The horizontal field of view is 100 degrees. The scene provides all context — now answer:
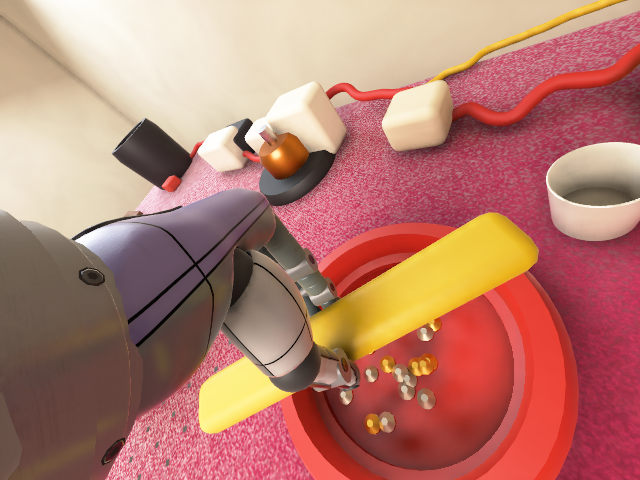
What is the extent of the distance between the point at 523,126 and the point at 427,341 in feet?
1.037

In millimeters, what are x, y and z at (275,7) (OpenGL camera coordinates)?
(-164, 855, -991)

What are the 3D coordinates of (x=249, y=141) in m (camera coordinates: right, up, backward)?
(-0.187, 0.262, -0.716)

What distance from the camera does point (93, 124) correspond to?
208.0cm

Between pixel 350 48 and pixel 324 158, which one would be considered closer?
pixel 324 158

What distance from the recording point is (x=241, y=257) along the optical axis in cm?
8.9

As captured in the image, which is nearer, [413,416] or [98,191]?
[413,416]

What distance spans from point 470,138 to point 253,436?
1.645ft

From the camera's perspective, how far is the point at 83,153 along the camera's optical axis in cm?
205.0

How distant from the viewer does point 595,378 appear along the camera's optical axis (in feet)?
0.674

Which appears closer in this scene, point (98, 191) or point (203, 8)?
point (203, 8)

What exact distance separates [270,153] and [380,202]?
25.9cm

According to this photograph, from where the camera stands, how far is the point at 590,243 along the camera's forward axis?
251 mm

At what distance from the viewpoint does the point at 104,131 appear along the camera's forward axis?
6.994 ft

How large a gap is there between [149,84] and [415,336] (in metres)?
2.156

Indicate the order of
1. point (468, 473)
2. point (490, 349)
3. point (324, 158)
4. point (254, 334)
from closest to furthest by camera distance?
point (254, 334) → point (468, 473) → point (490, 349) → point (324, 158)

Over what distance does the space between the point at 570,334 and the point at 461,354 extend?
0.087m

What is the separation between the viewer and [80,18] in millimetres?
1450

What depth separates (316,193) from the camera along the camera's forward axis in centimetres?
53.8

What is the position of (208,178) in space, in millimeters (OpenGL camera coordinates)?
(-393, 217, -950)

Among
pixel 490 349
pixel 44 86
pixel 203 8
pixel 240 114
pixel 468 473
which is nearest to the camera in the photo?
pixel 468 473

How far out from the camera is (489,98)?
41.7 cm

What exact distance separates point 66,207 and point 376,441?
264.4 centimetres
